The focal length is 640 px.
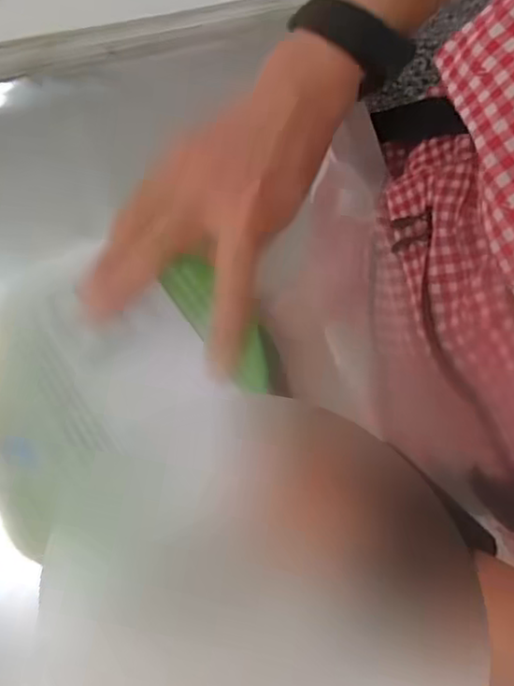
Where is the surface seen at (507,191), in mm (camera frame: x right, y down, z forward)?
(92, -60, 245)

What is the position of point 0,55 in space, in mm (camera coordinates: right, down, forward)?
(-174, -196, 386)

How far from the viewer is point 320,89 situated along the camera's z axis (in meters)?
0.310

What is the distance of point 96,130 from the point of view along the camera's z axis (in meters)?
0.397

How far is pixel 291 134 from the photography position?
1.024 feet

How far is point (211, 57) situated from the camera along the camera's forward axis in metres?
0.417

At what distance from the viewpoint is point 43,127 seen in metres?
0.389

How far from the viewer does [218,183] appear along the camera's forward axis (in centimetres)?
30.1

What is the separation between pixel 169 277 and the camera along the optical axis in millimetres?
320

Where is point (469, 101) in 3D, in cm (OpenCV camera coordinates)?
(8.4, -10.0, 25.7)

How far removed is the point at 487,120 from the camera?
0.246 metres

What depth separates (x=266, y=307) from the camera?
2.291 ft
